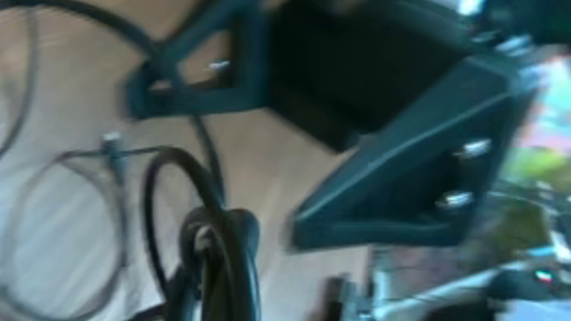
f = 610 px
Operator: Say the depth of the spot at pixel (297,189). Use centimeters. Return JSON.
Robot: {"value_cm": 65.3}
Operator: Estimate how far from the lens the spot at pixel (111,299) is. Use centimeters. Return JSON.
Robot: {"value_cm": 36.9}
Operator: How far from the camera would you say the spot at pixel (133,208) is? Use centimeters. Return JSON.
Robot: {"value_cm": 42.4}
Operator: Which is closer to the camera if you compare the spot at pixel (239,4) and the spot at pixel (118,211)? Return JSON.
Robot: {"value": "spot at pixel (239,4)"}
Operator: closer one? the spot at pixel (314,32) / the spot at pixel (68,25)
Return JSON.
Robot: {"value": "spot at pixel (314,32)"}
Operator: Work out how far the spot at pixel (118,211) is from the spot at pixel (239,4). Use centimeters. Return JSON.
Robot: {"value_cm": 22.0}
